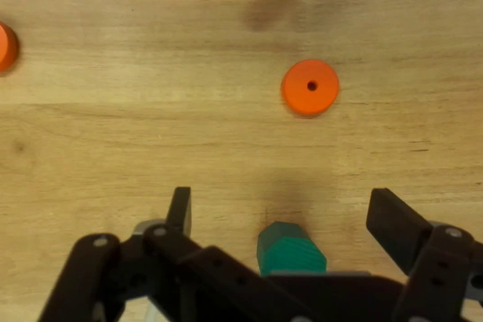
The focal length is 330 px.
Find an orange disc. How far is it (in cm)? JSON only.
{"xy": [311, 78], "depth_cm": 22.3}
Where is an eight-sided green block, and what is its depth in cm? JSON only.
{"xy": [289, 253], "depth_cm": 19.2}
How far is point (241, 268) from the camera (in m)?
0.090
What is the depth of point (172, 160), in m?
0.241
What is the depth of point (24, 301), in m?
0.255
